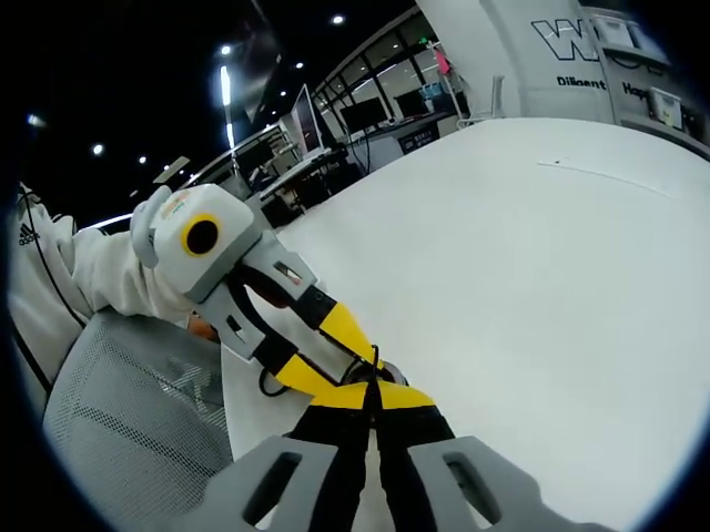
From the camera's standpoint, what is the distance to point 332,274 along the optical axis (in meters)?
0.291

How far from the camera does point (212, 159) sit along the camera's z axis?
14.251 ft

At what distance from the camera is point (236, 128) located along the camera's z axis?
384.0 cm

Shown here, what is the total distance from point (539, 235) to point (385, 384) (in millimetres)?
201

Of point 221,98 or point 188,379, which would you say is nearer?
point 188,379

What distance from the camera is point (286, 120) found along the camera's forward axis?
456.3cm

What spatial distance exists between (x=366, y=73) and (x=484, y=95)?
2.818 m

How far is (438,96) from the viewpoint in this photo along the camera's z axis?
6.219ft

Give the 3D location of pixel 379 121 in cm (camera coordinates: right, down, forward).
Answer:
(17.5, -180.7, 239.2)

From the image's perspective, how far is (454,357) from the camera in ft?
0.461

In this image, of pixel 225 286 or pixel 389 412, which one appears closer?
pixel 389 412

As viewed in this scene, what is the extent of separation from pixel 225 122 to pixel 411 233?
16.589 feet

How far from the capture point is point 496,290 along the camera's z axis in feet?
0.538

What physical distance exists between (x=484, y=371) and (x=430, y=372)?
0.035 meters

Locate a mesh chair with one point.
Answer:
(134, 421)

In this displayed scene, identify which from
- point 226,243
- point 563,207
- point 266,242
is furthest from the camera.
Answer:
point 563,207

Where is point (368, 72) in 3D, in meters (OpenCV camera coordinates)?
(0.064, -3.649, 3.135)

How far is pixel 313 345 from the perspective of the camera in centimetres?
20.7
